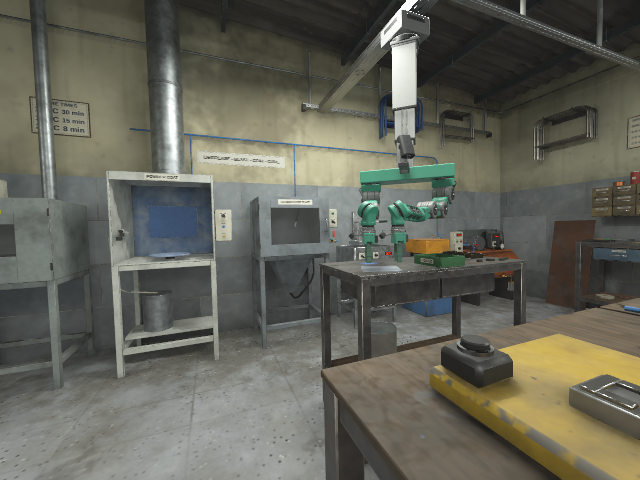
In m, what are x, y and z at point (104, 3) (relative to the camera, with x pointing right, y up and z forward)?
(-1.907, 2.093, 2.429)

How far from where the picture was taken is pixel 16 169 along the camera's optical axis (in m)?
2.252

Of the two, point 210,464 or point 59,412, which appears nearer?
point 210,464

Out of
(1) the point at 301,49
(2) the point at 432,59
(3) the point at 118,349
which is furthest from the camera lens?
(2) the point at 432,59

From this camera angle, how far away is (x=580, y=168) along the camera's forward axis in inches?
134.34

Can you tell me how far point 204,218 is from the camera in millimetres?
2713

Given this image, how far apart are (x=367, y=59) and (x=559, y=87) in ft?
10.258

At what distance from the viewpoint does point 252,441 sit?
1377 millimetres

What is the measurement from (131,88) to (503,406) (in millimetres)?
3340

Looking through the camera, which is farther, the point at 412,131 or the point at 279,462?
the point at 412,131

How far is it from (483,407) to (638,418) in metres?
0.114

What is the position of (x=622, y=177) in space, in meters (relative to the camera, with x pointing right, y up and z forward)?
(3.364, 0.695, 3.053)

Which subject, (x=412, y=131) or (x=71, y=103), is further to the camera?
(x=71, y=103)

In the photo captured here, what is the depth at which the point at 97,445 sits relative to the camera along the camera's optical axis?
137.3cm

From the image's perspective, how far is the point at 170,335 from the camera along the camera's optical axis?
2.689 m

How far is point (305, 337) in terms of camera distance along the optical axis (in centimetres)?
267.3

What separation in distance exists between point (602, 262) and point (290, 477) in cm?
402.5

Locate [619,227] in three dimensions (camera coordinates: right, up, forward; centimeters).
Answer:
(337.2, 14.1, 309.0)

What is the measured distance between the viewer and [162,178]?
206.1cm

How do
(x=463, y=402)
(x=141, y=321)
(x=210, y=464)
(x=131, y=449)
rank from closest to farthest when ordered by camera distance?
(x=463, y=402)
(x=210, y=464)
(x=131, y=449)
(x=141, y=321)

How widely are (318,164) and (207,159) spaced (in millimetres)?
1208

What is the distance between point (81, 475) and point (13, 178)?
92.20 inches

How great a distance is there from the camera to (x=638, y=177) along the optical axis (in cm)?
286.2
